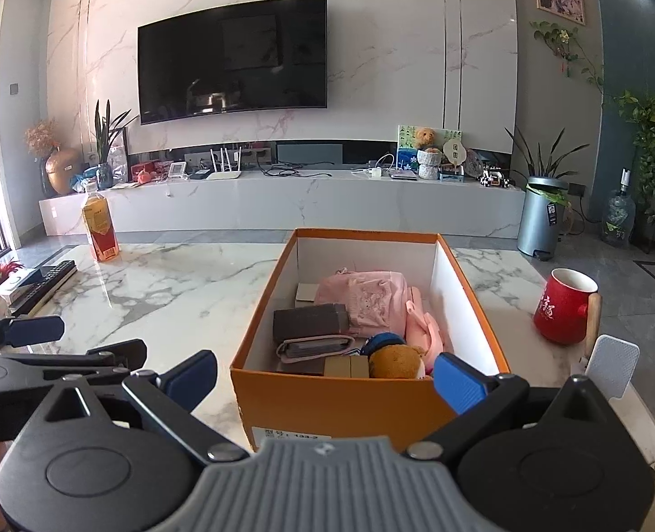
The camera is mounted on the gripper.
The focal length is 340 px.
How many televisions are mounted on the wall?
One television.
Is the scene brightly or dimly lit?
The scene is brightly and fairly evenly lit.
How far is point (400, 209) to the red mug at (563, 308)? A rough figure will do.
About 151 centimetres.
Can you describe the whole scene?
A living room has a marble-patterned table in front, holding an open orange box with a white inside, filled with pink, grey and brown items. A red mug and a bottle of amber liquid also stand on the table, and dark gripper parts fill the bottom of the view. Behind it, a long marble-patterned ledge with plants and small items runs below a wall-mounted television.
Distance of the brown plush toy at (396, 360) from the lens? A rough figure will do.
About 32 centimetres.
